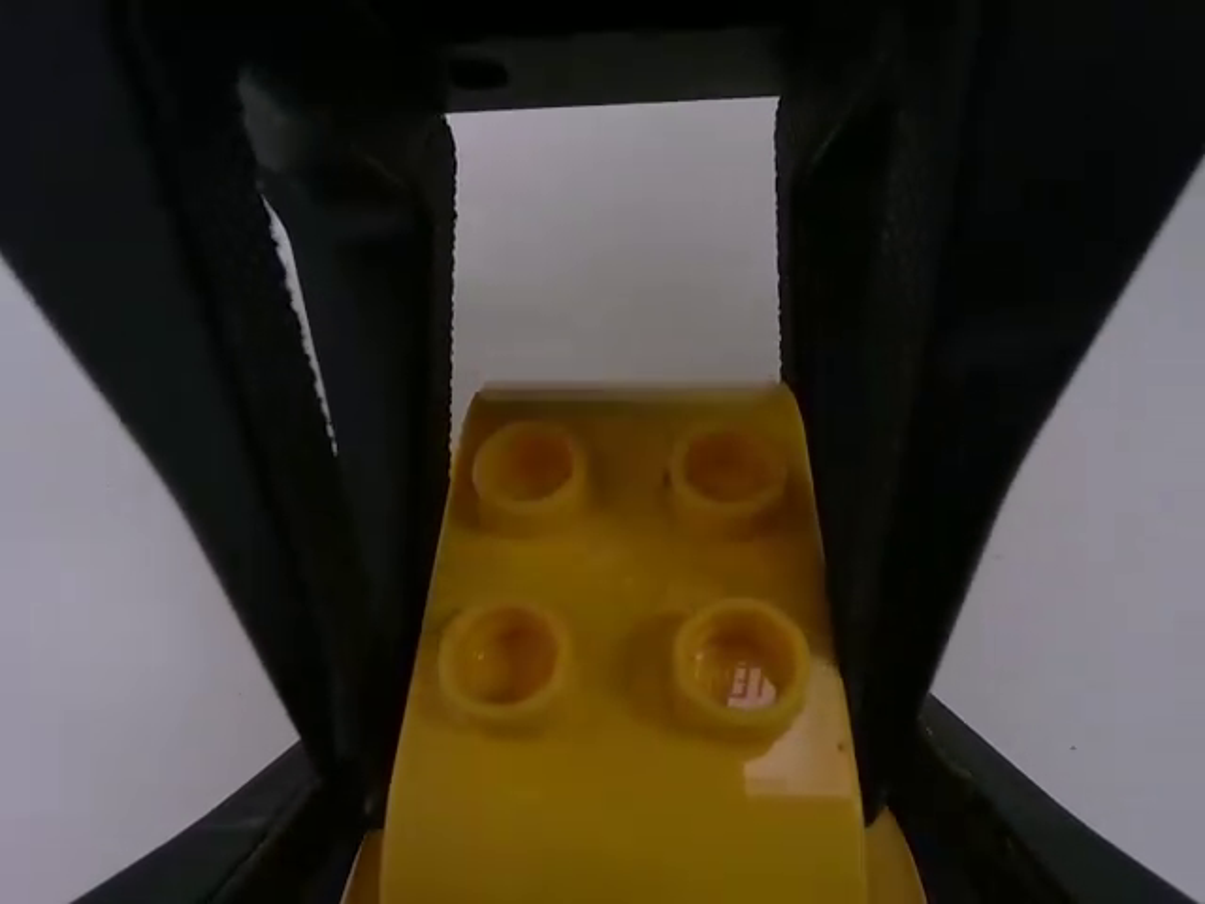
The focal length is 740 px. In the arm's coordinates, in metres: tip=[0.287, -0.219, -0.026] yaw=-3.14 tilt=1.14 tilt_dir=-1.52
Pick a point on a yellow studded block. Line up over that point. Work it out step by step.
Yellow studded block: pixel (622, 643)
Where the gripper would land: (622, 726)
Error right in the image ≈ 0.004 m
Error up in the image ≈ -0.007 m (as if seen from straight overhead; perspective puts the point's pixel above the landing spot)
Image right, in the arm's axes = (cos(yaw), sin(yaw)) = (cos(-3.14), sin(-3.14)) = (-1.000, -0.002)
Image up, in the arm's axes = (-sin(yaw), cos(yaw)) = (0.002, -1.000)
Move = error right × image right + error up × image up = 0.004 × (-1.000, -0.002) + (-0.007) × (0.002, -1.000) = (-0.004, 0.007) m
Goal = tip + move = (0.287, -0.219) + (-0.004, 0.007) = (0.283, -0.212) m
Distance to move = √((-0.004)² + 0.007²) = 0.008 m
Lined up before moving (within 0.02 m)? 0.008 < 0.02, so yes
